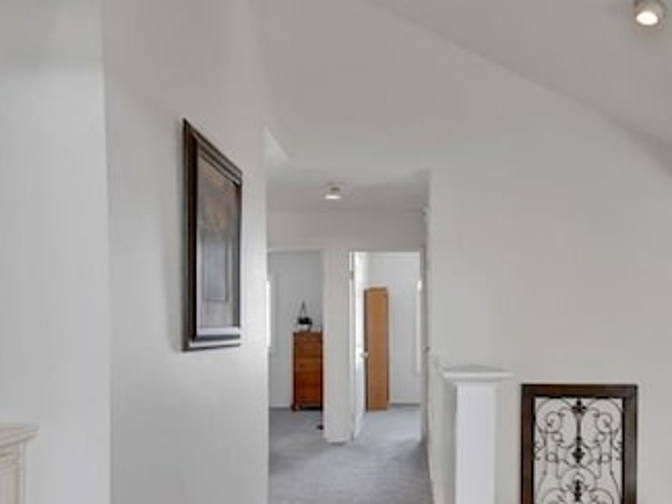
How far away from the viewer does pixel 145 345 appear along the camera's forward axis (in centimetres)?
210

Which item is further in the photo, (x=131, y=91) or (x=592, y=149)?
(x=592, y=149)

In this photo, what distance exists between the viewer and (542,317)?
4382 mm

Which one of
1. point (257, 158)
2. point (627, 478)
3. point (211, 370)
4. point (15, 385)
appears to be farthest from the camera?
point (627, 478)

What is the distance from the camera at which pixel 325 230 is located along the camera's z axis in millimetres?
6171

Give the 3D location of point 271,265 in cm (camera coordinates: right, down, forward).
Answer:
(-81, 20, 875)

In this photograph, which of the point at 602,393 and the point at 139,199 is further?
the point at 602,393

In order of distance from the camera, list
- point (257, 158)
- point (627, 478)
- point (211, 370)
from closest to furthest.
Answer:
1. point (211, 370)
2. point (257, 158)
3. point (627, 478)

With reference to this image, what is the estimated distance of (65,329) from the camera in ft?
6.14

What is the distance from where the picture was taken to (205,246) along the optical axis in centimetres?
260

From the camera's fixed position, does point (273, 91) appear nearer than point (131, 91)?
No

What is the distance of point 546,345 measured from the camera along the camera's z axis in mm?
4367

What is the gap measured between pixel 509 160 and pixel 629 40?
124cm

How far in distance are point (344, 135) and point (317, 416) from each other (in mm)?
4121

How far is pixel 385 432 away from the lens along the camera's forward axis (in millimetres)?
6528

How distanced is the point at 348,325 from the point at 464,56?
8.71ft

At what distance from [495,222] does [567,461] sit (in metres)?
1.79

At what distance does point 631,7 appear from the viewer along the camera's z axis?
3155 millimetres

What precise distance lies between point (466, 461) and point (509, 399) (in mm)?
2571

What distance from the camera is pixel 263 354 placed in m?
3.65

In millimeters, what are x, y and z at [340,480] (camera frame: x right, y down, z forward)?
(38, 1642, 4556)

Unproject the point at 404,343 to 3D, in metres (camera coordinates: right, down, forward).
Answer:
(0.99, 1.31, 9.06)

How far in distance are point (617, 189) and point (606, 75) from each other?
883mm
